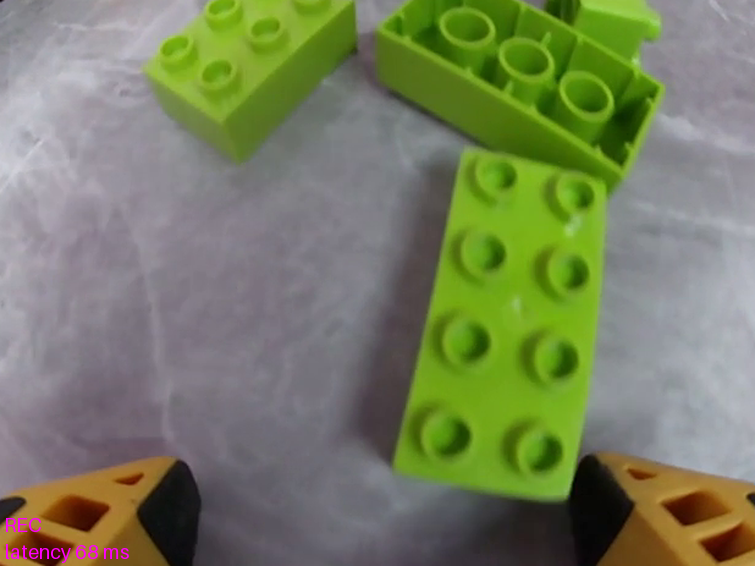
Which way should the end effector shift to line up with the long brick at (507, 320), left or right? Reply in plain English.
Right, that's it.
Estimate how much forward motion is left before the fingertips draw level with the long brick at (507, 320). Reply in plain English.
That'd be 1.3 centimetres.
